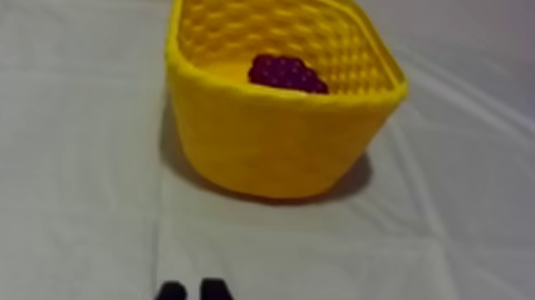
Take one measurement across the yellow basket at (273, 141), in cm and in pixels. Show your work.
Real size ~ 15.6 cm
Edge pixels: (168, 69), (395, 107)
Size in the image = sqrt((395 - 168)**2 + (107 - 69)**2) = 230 px
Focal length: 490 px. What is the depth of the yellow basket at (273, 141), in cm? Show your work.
Depth = focal length * real size / size in the image = 490 * 15.6 / 230 = 33.2 cm
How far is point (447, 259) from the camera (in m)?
0.36
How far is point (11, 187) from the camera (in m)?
0.35
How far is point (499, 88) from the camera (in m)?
0.59
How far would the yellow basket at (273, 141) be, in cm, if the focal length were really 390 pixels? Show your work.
Depth = focal length * real size / size in the image = 390 * 15.6 / 230 = 26.5 cm
